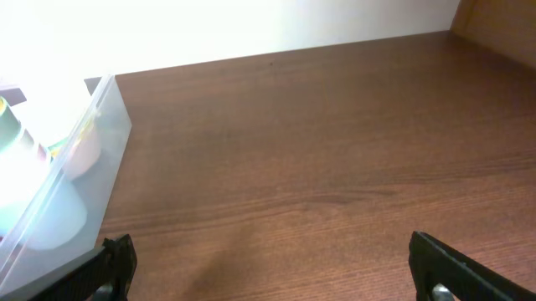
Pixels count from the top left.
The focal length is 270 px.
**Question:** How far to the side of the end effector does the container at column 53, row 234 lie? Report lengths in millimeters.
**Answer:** Left by 167 millimetres

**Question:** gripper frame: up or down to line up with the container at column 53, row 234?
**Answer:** Down

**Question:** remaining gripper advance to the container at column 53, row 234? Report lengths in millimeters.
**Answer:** Approximately 91 millimetres

